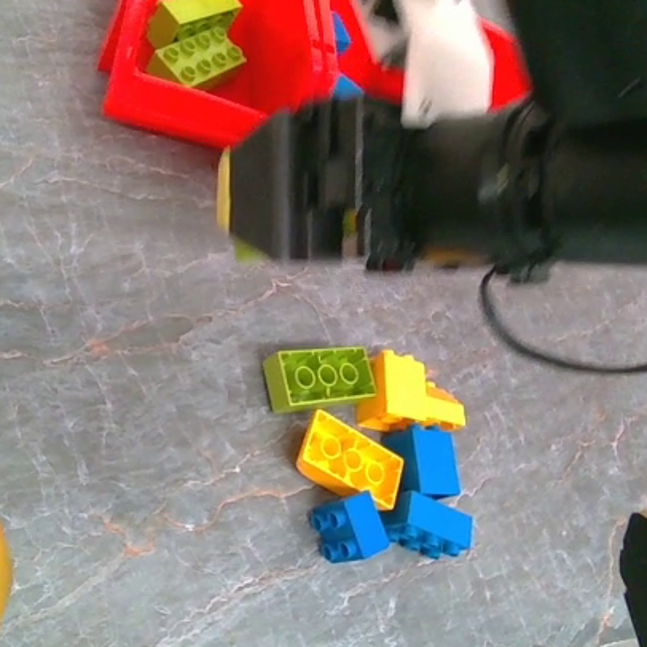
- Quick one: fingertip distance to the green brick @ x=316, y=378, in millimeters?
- Around 272 mm to the green brick @ x=316, y=378.
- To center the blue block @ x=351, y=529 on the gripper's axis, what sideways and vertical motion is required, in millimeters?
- The in-plane displacement from the gripper axis to the blue block @ x=351, y=529 amounts to 21 mm to the right and 171 mm down.
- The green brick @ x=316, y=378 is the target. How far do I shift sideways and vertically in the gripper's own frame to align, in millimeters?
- Move 3 mm to the right and 122 mm down.
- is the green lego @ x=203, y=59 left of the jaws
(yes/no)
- yes
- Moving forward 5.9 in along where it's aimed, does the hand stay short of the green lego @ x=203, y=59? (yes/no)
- yes
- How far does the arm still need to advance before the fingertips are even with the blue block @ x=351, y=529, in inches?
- 6.9 in.
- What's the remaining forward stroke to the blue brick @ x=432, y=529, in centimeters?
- Approximately 19.5 cm.
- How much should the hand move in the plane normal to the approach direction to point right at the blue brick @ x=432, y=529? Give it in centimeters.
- In the end effector's frame, pointing the fingers straight at the blue brick @ x=432, y=529 calls for a shift of 6.9 cm to the right and 19.1 cm down.
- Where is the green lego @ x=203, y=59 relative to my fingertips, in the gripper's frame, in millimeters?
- Measured from the fingertips in gripper coordinates, the green lego @ x=203, y=59 lies 73 mm to the left, 43 mm up and 373 mm forward.
